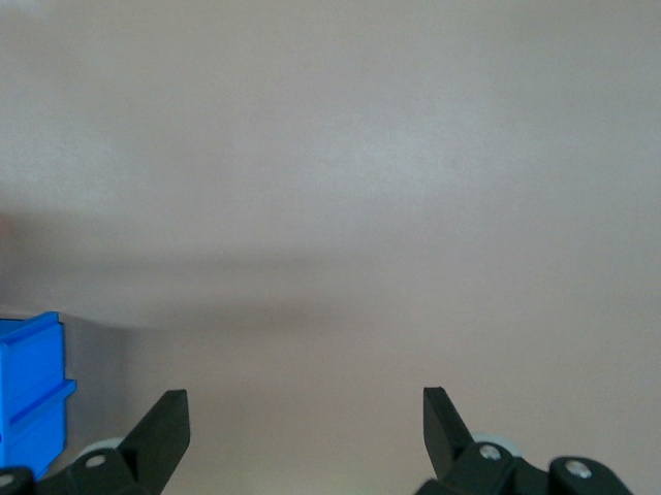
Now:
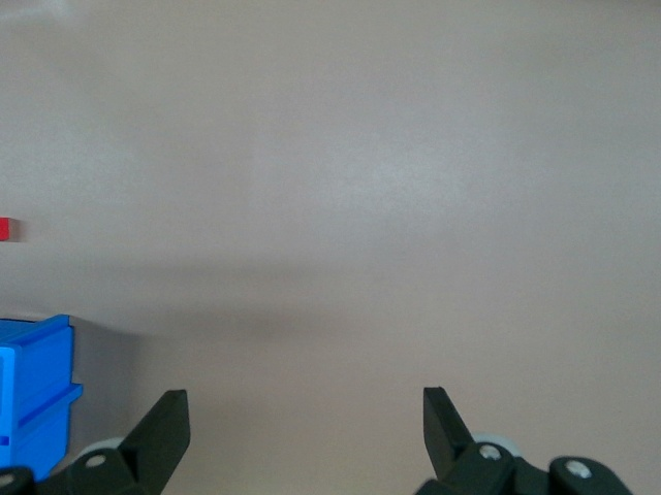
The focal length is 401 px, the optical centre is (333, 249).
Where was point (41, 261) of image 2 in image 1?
[26, 259]
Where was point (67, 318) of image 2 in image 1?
[56, 315]
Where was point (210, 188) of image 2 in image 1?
[191, 177]
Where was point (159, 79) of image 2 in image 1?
[133, 69]
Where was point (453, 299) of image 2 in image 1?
[443, 279]
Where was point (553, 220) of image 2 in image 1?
[540, 194]
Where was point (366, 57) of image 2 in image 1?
[342, 35]
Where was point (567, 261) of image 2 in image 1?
[556, 235]
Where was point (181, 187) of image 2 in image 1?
[161, 178]
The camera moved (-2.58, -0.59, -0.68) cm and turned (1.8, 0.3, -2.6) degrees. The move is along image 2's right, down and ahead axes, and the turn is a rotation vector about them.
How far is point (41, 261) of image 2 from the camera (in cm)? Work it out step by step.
In image 1: (26, 259)
Lens distortion: small
With the camera's turn undone = (26, 259) rotated by (-1.8, -0.3, 2.6) degrees = (22, 258)
Shift in x = 22 - 41 = -19 px
Pixels from centre = 22 - 333 = -311 px
Depth = (focal length * move right - pixels from centre * move ahead) / shift = (401 * (-2.58) - (-311) * (-0.68)) / (-19) = (-1034.58 - 211.48) / (-19) = -1246.06 / (-19) = 65.6 cm
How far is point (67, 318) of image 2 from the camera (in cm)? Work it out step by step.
In image 1: (56, 315)
Lens distortion: small
With the camera's turn undone = (56, 315) rotated by (-1.8, -0.3, 2.6) degrees = (48, 315)
Shift in x = 48 - 67 = -19 px
Pixels from centre = 48 - 333 = -285 px
Depth = (focal length * move right - pixels from centre * move ahead) / shift = (401 * (-2.58) - (-285) * (-0.68)) / (-19) = (-1034.58 - 193.8) / (-19) = -1228.38 / (-19) = 64.7 cm
